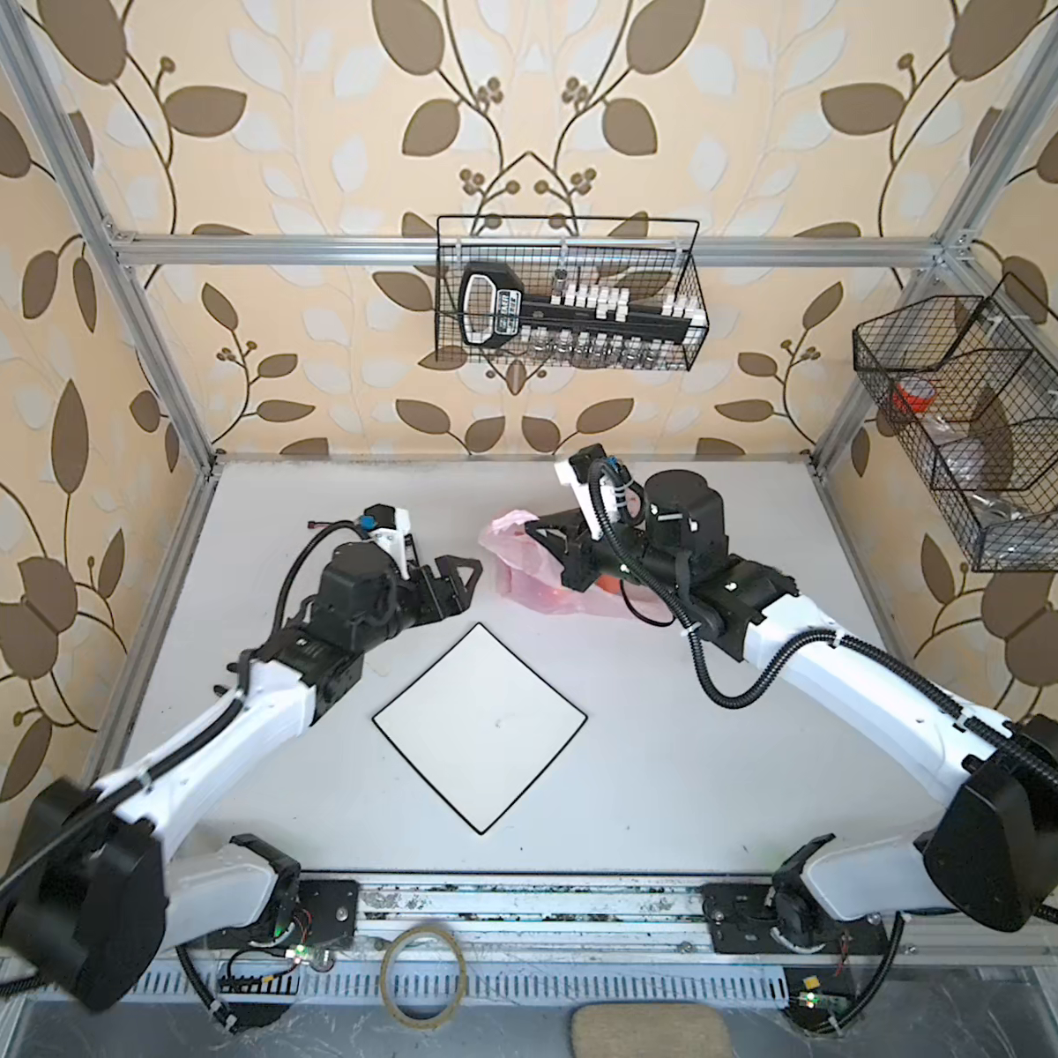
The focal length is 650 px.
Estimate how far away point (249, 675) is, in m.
0.57
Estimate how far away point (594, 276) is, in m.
0.97
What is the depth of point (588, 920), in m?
0.76
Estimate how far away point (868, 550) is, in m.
1.15
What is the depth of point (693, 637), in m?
0.57
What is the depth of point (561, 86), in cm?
79.4
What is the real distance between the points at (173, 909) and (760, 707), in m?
0.48
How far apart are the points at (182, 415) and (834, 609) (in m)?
1.16
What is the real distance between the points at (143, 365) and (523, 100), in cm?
71.6
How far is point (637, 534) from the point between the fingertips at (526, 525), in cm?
14.2
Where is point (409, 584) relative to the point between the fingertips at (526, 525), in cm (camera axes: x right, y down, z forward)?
-13.4, 6.7, -3.1
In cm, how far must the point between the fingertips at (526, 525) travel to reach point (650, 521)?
18.5
